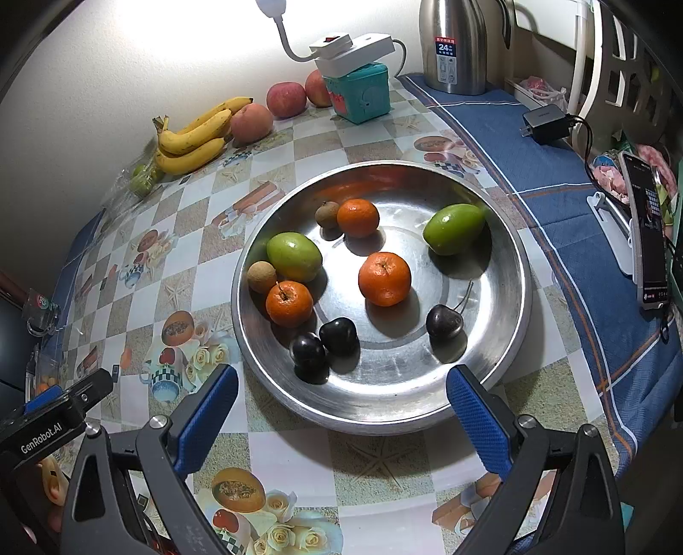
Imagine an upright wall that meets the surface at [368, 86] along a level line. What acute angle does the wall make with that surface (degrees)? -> Around 5 deg
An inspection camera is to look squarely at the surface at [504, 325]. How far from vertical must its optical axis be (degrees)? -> Around 62 deg
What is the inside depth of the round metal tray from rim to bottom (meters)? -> Around 0.03 meters
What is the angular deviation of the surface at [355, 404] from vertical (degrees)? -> Around 32 deg
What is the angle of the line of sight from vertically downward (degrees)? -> Around 31 deg
